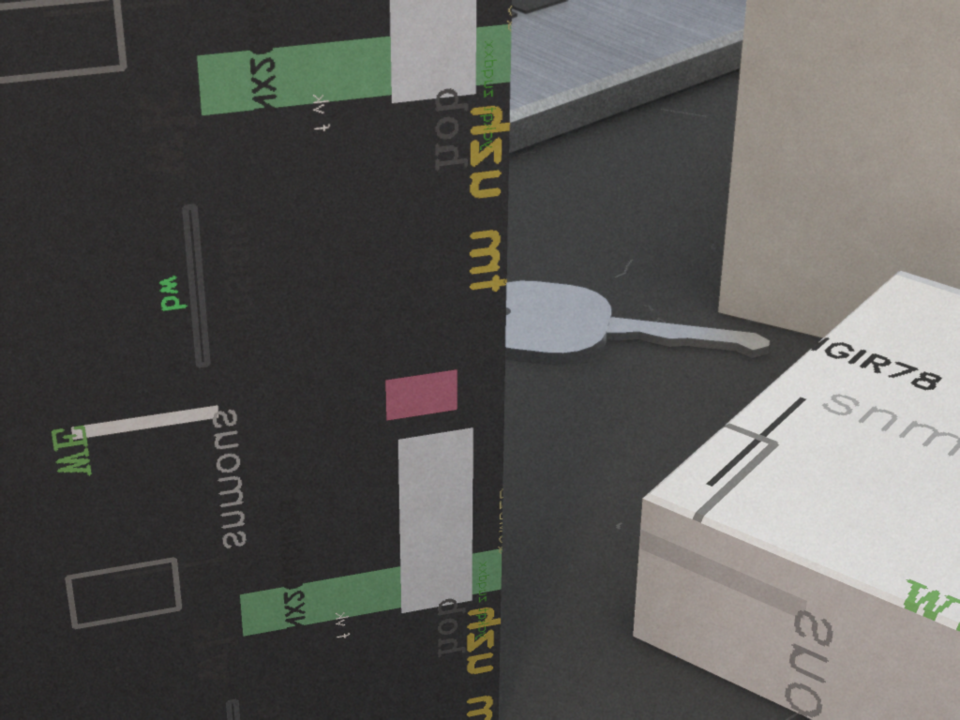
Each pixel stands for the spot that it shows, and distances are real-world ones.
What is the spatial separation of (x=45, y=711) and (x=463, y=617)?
0.058 meters

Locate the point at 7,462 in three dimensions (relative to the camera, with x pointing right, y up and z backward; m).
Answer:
(-0.058, -0.013, -0.219)

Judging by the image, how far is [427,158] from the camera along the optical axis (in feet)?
0.702

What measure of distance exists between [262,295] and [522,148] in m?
0.228

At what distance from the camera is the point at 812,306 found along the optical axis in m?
0.362

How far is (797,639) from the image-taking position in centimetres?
26.4

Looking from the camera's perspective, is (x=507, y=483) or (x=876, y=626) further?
(x=507, y=483)

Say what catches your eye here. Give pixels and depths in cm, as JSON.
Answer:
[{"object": "key", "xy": [589, 323], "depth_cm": 36.4}]

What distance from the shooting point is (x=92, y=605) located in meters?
0.233

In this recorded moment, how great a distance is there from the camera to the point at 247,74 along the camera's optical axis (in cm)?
20.2

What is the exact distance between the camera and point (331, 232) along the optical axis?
0.215 metres

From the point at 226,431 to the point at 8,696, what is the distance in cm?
4.8

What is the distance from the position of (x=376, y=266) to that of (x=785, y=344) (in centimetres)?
16.2

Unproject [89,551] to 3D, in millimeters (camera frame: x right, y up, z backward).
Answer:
(-50, -25, -229)

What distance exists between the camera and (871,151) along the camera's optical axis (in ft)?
1.116

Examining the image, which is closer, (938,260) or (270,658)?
(270,658)

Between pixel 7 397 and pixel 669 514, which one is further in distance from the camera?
pixel 669 514

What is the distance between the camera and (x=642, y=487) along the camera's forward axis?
0.321 metres
